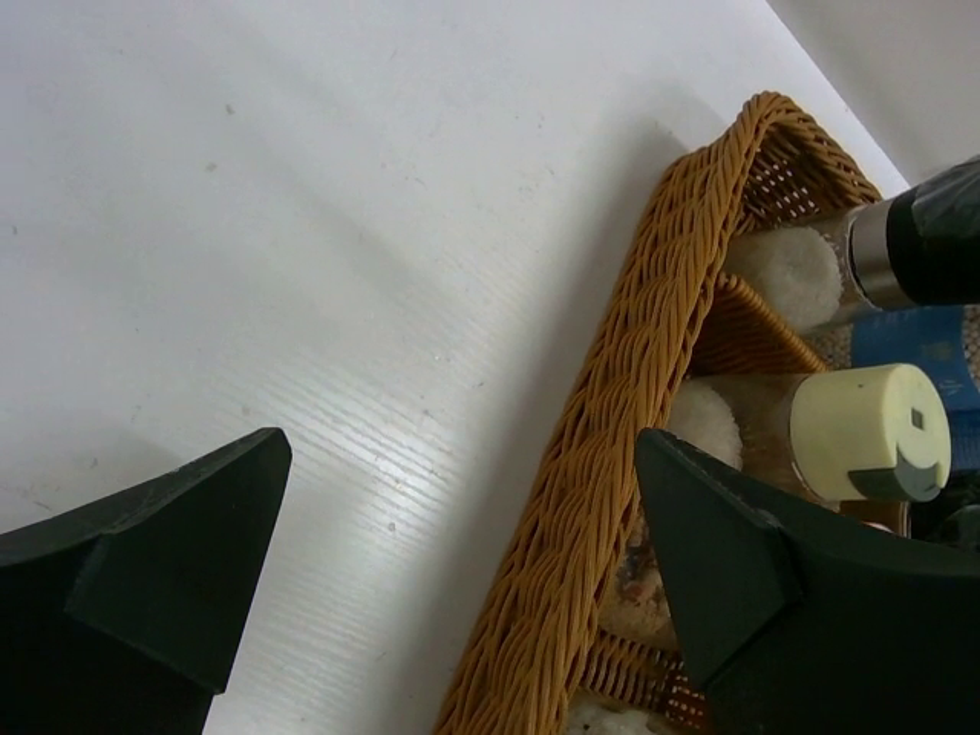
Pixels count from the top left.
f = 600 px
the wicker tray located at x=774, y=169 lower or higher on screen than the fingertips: higher
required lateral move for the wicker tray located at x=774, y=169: right
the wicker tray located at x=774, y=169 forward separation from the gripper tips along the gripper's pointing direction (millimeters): 211
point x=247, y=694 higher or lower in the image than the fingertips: lower
